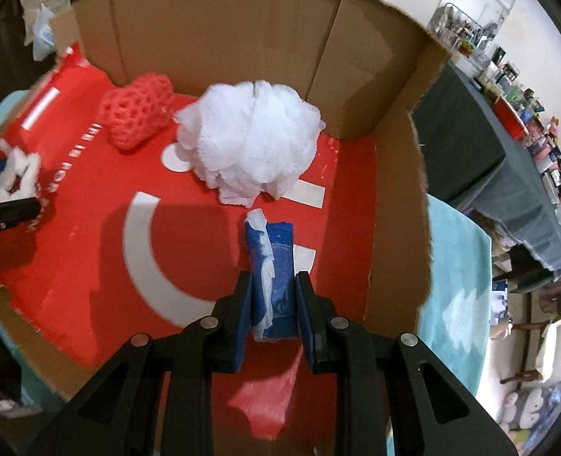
Guess how far pixel 458,288 is from the lens. [millimeters]
about 181 mm
From this vantage point, how far off is pixel 310,398, in millimeters?
about 115 mm
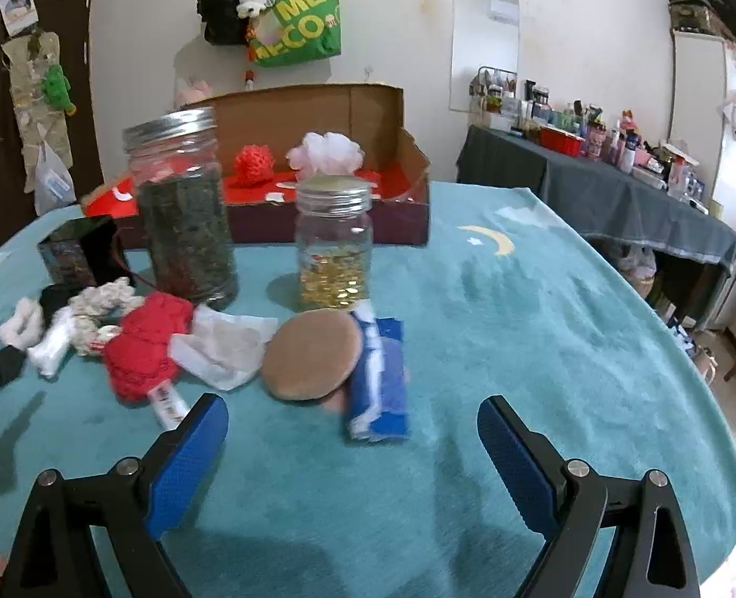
Guess how far pixel 579,319 is from the lens. [millimeters]
about 202 mm
From this vantage point, how far off is pixel 358,423, in millimeters?
about 123 mm
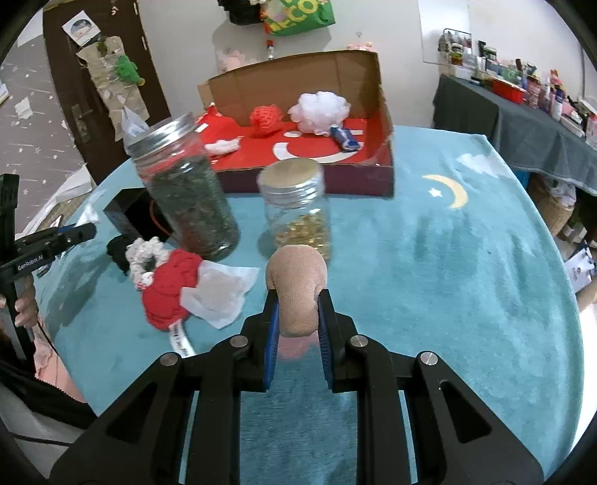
Guess how far pixel 191,366 is from the lens. [millimeters]
about 64 mm
From this vantage point, how far off is pixel 228,79, in millimeters?
about 389 mm
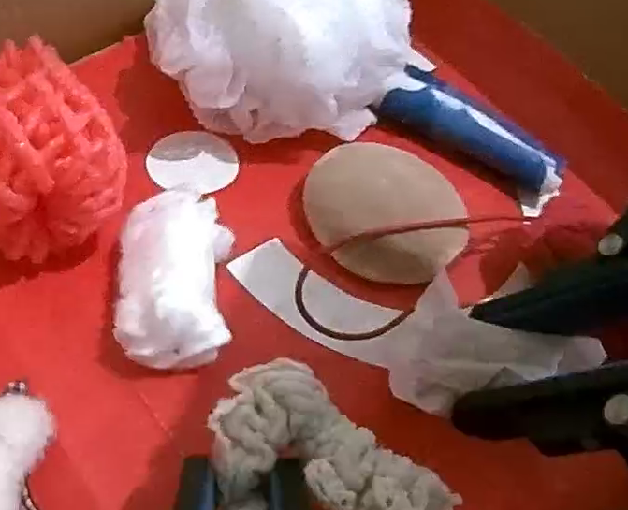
Guess how far pixel 94,56 is from the lens. [millimeters]
about 221 mm
From this vantage point, how far off is pixel 98,123, in millimeters?
about 139 mm
